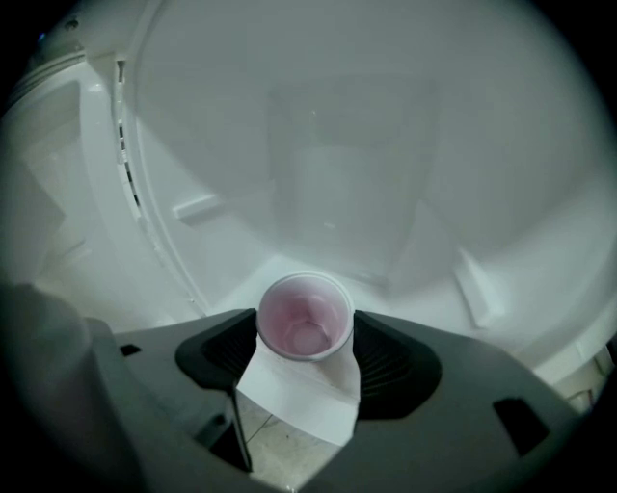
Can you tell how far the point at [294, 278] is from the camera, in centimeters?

10.3 cm

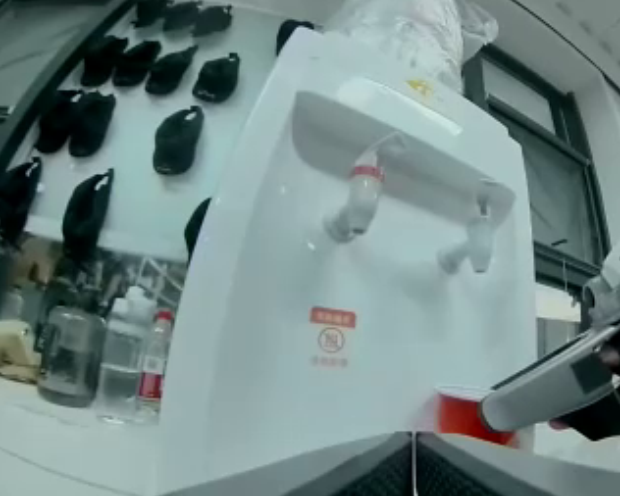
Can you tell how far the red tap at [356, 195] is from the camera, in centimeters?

19.9 cm

